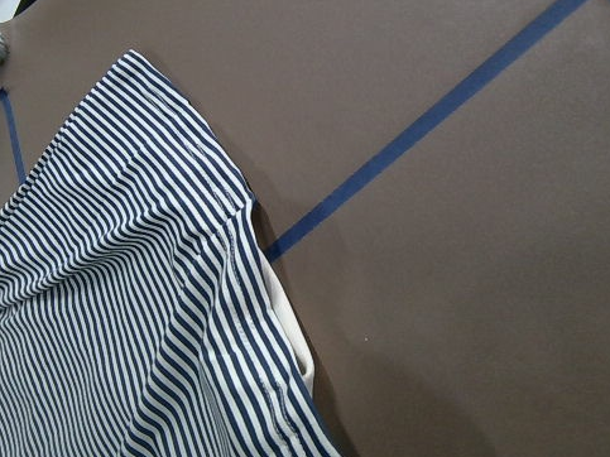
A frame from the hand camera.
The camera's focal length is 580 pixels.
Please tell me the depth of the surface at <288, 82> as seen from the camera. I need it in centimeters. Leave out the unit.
34.9

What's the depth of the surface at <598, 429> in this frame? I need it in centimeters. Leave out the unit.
21.4

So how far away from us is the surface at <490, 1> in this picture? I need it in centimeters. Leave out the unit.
28.2

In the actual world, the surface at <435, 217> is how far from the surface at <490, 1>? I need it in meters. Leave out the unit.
0.107

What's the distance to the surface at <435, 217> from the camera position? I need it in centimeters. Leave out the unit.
27.2

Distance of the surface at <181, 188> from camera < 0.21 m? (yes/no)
no

